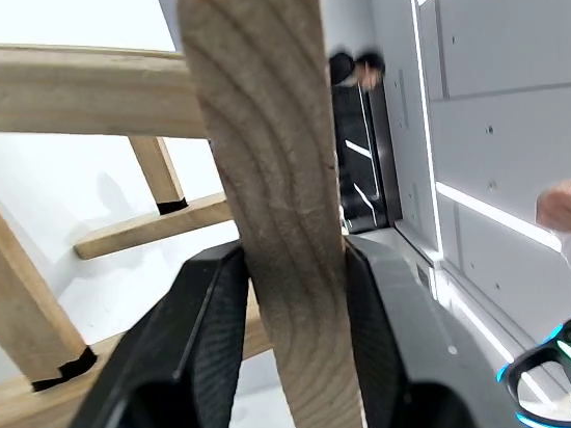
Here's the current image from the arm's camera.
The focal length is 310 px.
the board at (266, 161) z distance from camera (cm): 7.6
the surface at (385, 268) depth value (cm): 7.0
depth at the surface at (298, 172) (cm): 7.6
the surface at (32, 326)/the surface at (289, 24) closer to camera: surface at (289, 24)
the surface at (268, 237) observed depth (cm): 8.3
